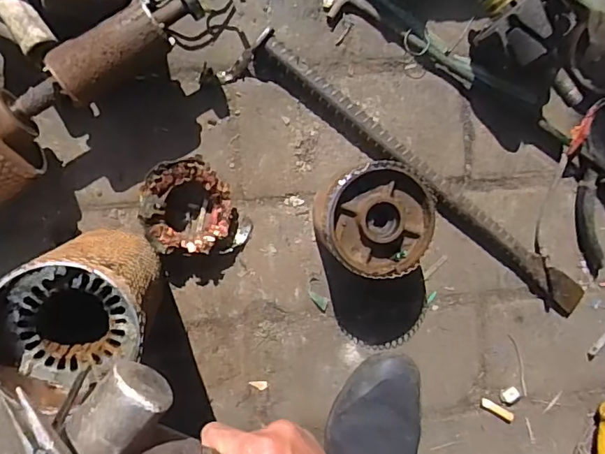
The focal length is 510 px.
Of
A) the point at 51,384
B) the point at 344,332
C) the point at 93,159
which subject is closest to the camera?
the point at 51,384

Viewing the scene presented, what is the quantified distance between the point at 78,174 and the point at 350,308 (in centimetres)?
30.3

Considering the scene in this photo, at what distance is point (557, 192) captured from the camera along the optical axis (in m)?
0.56

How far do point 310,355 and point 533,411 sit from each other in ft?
0.88

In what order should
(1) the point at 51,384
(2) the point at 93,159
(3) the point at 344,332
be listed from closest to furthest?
(1) the point at 51,384
(2) the point at 93,159
(3) the point at 344,332

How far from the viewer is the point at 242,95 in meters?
0.50

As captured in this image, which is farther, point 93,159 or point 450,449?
point 450,449

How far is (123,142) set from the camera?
19.21 inches

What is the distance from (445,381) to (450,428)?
5.8cm

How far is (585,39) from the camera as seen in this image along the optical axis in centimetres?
52.1

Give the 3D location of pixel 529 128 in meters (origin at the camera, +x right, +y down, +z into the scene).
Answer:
(0.246, -0.107, 0.547)

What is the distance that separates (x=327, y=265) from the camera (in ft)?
1.73

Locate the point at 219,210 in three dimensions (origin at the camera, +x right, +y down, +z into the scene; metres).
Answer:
(-0.080, -0.016, 0.488)

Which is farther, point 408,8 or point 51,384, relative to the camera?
point 408,8

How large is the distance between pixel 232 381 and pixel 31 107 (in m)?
0.32

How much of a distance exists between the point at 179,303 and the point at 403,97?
1.023ft

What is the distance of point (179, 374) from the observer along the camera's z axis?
519 mm

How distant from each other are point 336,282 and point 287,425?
0.20 m

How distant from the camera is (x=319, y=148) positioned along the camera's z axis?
0.51 metres

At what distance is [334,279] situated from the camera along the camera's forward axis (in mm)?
529

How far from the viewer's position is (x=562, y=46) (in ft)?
1.75

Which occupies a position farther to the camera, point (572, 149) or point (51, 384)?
point (572, 149)

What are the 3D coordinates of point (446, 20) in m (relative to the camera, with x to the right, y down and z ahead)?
(0.150, -0.215, 0.528)
